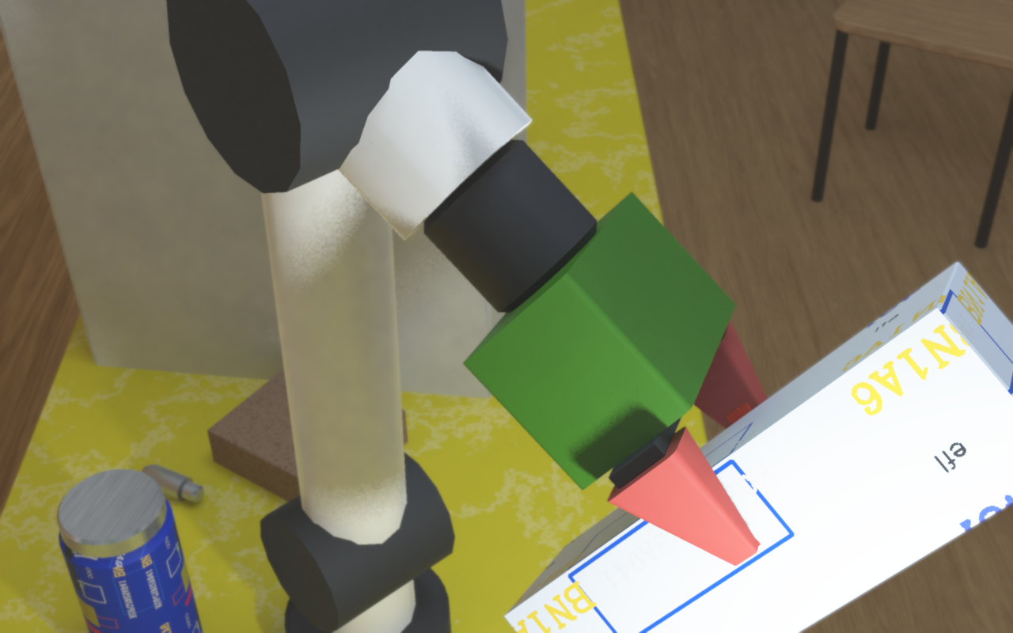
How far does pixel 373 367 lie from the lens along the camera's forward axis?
27.77 inches

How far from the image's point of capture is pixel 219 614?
0.918 m

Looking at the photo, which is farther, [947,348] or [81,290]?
[81,290]

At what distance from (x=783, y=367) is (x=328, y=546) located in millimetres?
1902

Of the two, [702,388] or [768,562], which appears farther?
[702,388]

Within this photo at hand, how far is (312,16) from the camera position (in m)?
0.429

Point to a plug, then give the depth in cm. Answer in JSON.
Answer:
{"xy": [175, 483], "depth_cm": 99.5}

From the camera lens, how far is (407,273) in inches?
40.30

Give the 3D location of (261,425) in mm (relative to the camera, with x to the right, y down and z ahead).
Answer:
(-192, 85, 1019)

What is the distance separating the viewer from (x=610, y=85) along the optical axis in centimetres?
152.4

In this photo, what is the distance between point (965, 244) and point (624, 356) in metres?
2.647

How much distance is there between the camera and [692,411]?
107.6 centimetres

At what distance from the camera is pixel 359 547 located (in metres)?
0.788

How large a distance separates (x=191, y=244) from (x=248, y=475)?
0.624 ft

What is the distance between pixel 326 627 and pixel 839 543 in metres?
0.442

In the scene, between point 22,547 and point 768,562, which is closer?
point 768,562

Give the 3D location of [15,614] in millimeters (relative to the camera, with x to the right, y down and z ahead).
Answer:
(-348, 211, 921)

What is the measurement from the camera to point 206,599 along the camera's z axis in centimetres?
92.9
